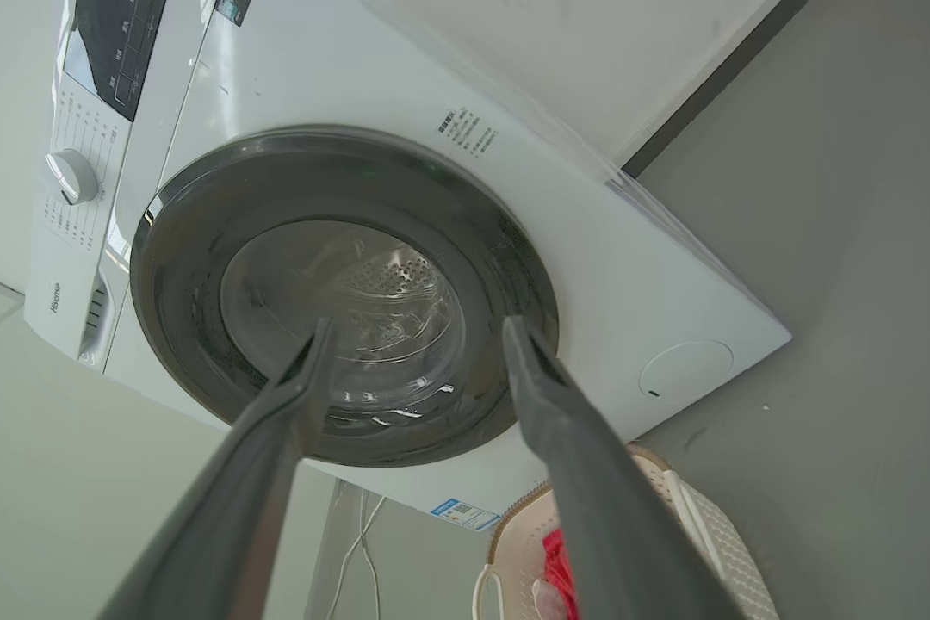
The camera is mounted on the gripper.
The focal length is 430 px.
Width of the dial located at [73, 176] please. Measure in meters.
0.047 m.
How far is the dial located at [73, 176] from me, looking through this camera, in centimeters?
42.7 cm.
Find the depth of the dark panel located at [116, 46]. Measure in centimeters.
36.8 cm.
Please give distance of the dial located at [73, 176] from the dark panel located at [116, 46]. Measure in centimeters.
14.2 cm.
